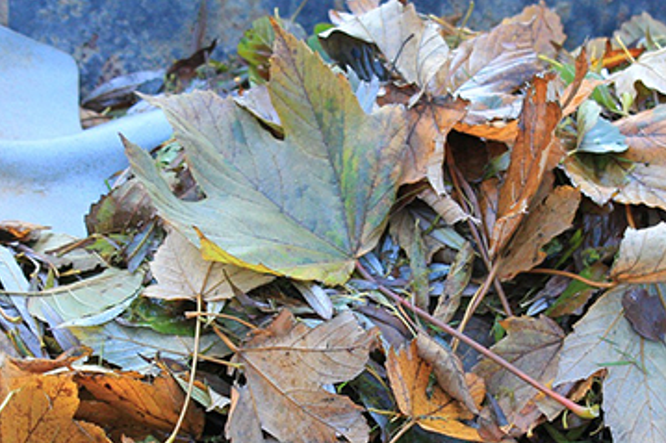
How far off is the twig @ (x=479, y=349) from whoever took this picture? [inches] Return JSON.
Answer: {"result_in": 27.8}
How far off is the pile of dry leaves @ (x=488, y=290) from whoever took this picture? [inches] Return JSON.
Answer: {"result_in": 29.7}
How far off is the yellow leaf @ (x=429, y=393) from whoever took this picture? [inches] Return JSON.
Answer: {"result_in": 27.5}
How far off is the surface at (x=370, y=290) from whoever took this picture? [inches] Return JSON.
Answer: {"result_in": 29.3}
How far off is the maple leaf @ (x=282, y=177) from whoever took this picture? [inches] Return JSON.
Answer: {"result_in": 29.2}
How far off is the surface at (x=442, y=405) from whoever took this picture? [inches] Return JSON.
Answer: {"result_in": 27.4}
